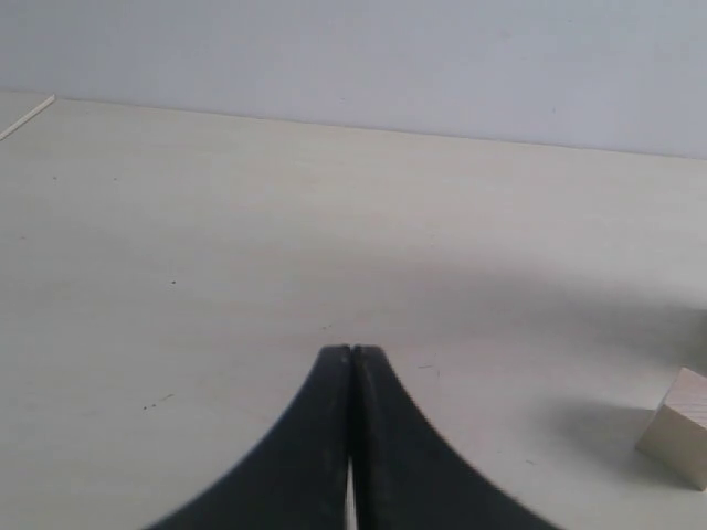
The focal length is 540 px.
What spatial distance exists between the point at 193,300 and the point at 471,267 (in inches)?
8.94

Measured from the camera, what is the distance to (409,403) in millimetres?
92

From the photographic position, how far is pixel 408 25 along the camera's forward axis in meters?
0.621

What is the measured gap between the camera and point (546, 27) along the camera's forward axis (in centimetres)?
61.2

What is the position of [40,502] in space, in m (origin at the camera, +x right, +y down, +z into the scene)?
(-0.157, 0.132, 0.276)

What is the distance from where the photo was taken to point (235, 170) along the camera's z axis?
0.576 meters

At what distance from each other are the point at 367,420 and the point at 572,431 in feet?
0.959

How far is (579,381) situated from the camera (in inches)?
14.37

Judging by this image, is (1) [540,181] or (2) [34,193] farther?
(1) [540,181]

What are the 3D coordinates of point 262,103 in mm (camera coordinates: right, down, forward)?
(-113, -173, 688)

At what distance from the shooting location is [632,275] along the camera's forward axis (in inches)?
18.41

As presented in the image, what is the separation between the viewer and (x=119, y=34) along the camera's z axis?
65.0 centimetres

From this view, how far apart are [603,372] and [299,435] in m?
0.349

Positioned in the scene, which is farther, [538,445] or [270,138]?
[270,138]

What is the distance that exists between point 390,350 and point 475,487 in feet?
1.023

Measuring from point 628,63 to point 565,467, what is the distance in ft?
1.637

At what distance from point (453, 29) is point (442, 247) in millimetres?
284

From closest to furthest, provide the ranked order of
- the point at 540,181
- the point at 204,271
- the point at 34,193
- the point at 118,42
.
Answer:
1. the point at 204,271
2. the point at 34,193
3. the point at 540,181
4. the point at 118,42

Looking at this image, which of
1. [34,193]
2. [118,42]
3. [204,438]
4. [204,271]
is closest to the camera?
[204,438]

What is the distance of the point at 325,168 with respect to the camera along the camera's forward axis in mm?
594

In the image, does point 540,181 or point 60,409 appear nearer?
point 60,409

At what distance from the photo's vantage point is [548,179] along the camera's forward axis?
0.608 m

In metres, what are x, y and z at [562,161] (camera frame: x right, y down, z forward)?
(0.251, -0.093, 0.649)
